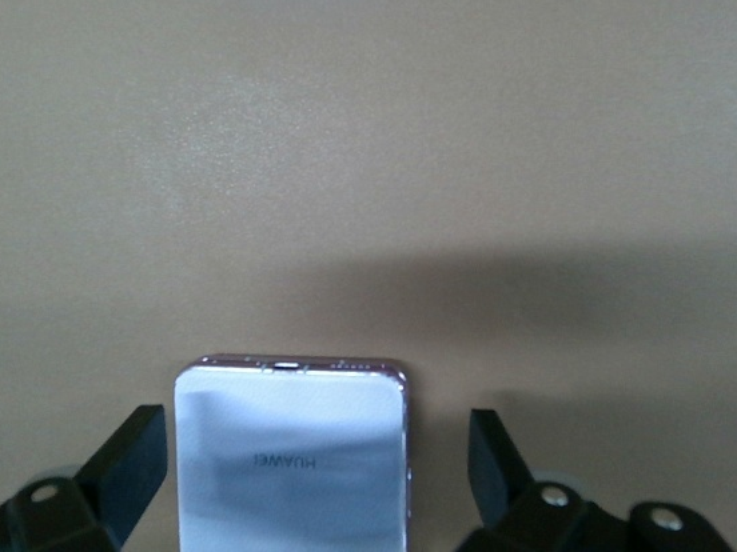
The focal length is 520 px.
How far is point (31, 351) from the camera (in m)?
0.185
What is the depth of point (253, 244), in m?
0.175
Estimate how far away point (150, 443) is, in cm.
13.8
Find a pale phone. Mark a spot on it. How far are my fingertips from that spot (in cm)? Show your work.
Where the fingertips would meet: at (323, 421), depth ~ 16.4 cm
Pale phone: at (290, 460), depth ~ 16.2 cm
Ahead = object depth - fingertip depth = 16.2 - 16.4 = -0.2 cm
Right of the fingertips ~ -1.0 cm
Down from the fingertips ~ 1.2 cm
Straight-line distance = sqrt(ahead**2 + right**2 + down**2) = sqrt((-0.2)**2 + (-1.0)**2 + 1.2**2) = 1.6 cm
